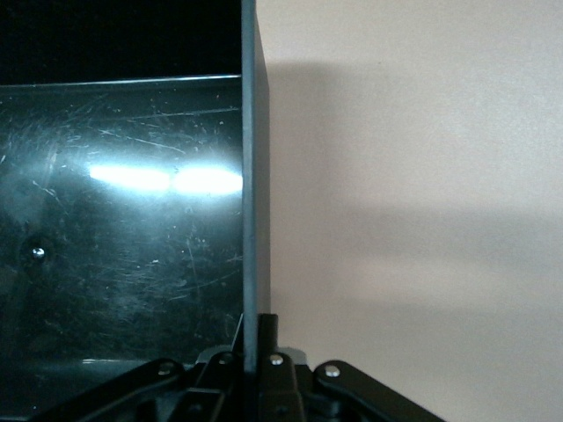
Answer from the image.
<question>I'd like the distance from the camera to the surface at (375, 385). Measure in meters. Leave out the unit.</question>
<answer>0.104</answer>
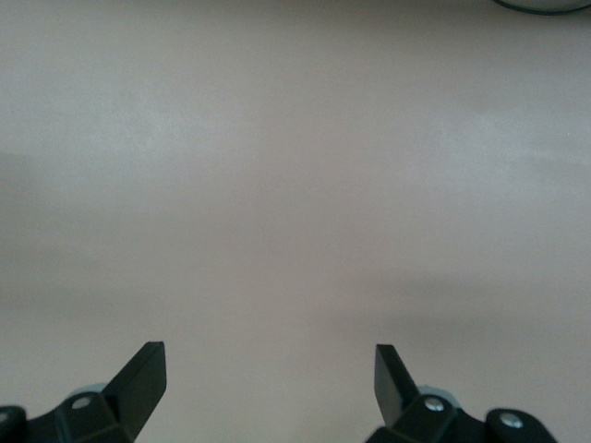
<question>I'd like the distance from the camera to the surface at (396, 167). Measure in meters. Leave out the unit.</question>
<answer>0.594</answer>
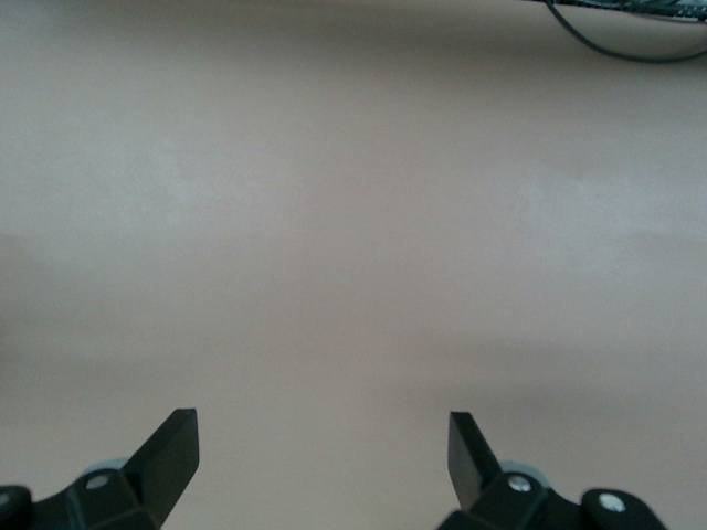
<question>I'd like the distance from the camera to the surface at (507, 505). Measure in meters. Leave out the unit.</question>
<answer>0.097</answer>
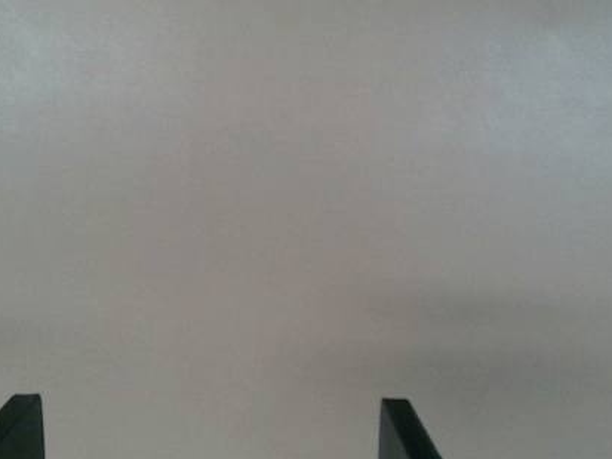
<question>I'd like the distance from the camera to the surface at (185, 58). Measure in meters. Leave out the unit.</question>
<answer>0.568</answer>
